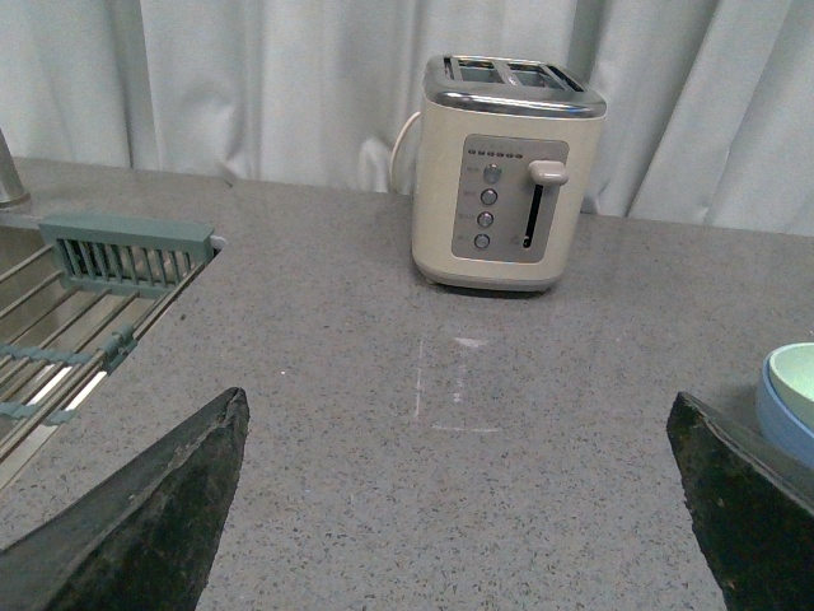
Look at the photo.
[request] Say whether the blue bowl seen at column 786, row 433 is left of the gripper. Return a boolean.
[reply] false
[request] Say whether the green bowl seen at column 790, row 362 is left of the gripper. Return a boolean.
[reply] false
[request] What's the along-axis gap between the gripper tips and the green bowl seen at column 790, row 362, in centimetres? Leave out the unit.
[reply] 22.1
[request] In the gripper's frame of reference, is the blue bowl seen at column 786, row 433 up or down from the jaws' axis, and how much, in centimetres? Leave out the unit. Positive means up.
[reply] -15.1
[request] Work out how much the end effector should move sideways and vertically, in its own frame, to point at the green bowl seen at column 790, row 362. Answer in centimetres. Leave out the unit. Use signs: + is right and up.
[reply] [27.1, -14.8]
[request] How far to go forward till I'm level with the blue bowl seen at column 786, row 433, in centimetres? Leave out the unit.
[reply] 15.1
